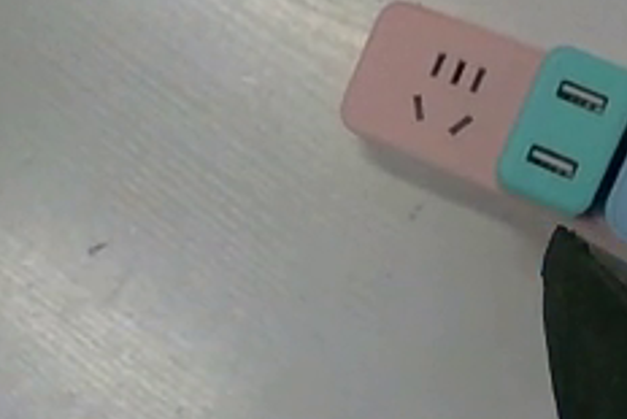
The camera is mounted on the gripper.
With left and right reversed by mistake, which of the teal plug or the pink power strip would be picked as 'the one on the left'?
The teal plug.

Would panning the wrist camera slightly left bring the teal plug nearer the image centre?
No.

Laying a cloth over one half of the frame, right or left, which half leaves the pink power strip uncovered?
Left.

